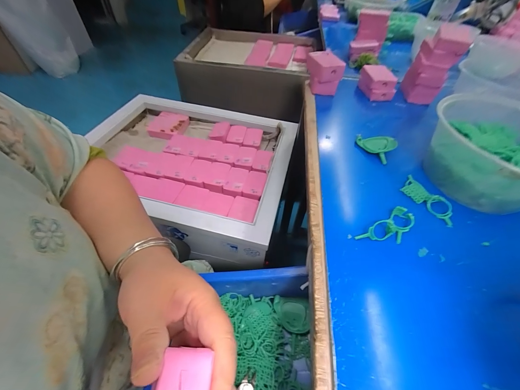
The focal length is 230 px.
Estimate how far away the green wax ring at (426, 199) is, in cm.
27.5
